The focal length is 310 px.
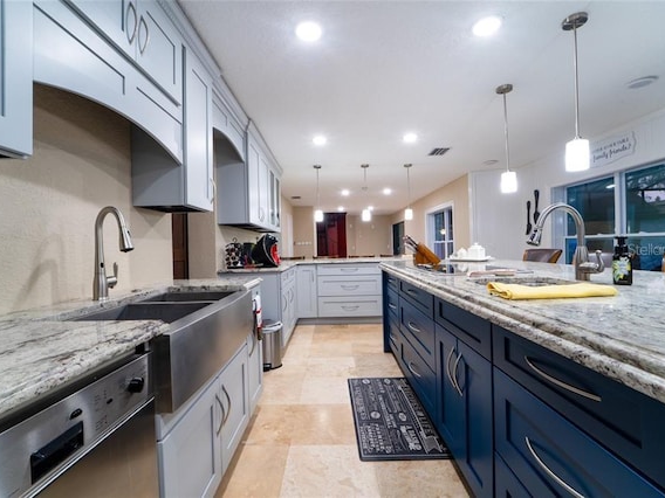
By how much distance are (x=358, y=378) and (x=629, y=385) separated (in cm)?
228

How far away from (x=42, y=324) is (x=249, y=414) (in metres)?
1.26

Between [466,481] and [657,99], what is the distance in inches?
150

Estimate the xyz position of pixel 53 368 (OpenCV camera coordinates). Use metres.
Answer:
(-0.50, 0.22, 0.53)

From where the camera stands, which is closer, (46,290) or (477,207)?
(46,290)

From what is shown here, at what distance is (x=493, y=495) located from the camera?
3.52 feet

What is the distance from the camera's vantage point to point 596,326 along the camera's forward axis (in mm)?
662

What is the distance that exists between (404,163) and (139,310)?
4.30 metres

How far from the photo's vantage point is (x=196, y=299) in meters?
1.71

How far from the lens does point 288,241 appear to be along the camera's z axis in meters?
8.14

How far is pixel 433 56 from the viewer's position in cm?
208

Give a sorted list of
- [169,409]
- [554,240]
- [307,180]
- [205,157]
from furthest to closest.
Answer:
[307,180]
[554,240]
[205,157]
[169,409]

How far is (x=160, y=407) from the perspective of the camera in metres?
0.86

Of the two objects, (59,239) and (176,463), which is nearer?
(176,463)

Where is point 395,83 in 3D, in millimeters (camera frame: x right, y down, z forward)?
(484, -1296, 2408)

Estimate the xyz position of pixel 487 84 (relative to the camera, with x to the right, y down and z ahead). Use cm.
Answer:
(123, -131, 248)

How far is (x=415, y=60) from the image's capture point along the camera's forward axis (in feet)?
6.94

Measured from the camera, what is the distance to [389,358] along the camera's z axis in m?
3.06

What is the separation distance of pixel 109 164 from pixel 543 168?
5.66m

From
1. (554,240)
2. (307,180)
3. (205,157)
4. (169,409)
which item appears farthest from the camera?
(307,180)

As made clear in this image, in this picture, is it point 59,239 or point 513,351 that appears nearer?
point 513,351

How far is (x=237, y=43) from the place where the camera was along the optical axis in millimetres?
1889

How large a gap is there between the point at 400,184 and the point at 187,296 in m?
5.51
